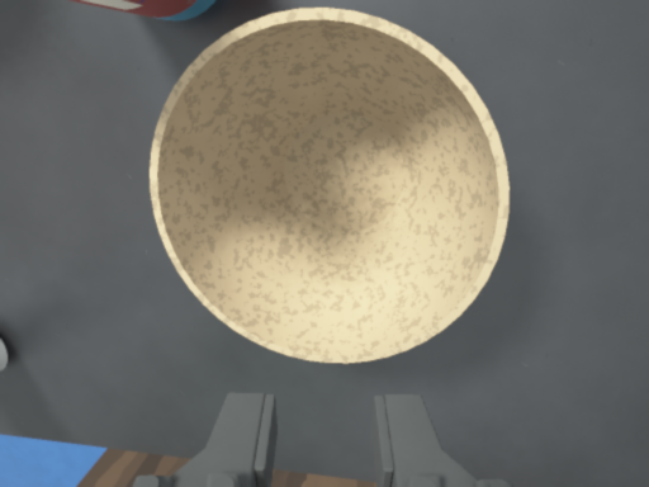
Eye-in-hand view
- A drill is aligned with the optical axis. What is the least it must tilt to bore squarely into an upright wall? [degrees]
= 65
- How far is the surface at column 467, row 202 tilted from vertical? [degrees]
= 25
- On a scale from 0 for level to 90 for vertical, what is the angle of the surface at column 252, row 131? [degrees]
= 55
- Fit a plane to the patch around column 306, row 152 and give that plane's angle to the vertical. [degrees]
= 90
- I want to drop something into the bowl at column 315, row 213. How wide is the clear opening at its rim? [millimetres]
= 130
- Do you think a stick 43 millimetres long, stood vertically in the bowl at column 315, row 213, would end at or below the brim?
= yes
